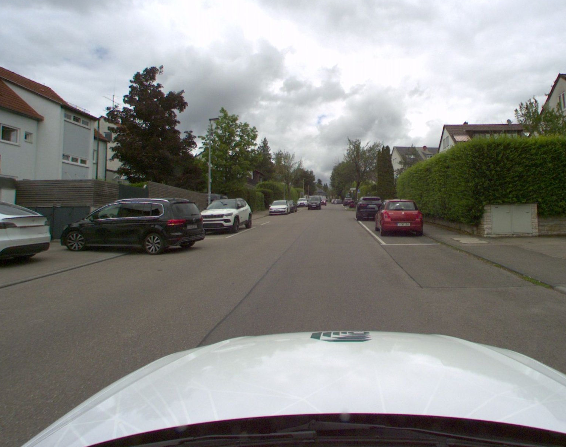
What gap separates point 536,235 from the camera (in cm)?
1222

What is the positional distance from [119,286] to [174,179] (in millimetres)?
26219

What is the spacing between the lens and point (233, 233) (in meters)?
17.2

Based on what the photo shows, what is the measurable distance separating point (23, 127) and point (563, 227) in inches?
1104

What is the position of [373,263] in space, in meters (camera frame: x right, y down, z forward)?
(2.16, 0.93, 8.27)

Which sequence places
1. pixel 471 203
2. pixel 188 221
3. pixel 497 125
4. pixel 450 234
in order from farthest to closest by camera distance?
pixel 497 125, pixel 450 234, pixel 471 203, pixel 188 221

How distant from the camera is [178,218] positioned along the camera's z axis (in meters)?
11.3

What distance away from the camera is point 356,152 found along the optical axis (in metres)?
44.9

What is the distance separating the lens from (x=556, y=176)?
12.0 m

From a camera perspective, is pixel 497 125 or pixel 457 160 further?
pixel 497 125

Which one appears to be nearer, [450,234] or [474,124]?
[450,234]

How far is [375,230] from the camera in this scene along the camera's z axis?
53.6 ft

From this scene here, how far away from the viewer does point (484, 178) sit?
12.3 meters

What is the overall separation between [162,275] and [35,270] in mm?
3590

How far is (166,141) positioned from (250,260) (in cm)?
2534

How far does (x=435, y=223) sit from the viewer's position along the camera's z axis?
1819 centimetres

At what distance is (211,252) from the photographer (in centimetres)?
1109

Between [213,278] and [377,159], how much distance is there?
37.0 m

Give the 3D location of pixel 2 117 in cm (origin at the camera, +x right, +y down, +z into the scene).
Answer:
(-1492, -575, 2157)

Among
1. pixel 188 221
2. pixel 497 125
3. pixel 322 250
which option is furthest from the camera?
pixel 497 125

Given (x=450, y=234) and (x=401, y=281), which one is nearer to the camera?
(x=401, y=281)

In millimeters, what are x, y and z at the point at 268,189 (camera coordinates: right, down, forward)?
(-1692, -4765, 49949)

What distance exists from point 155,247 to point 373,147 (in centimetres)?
3782
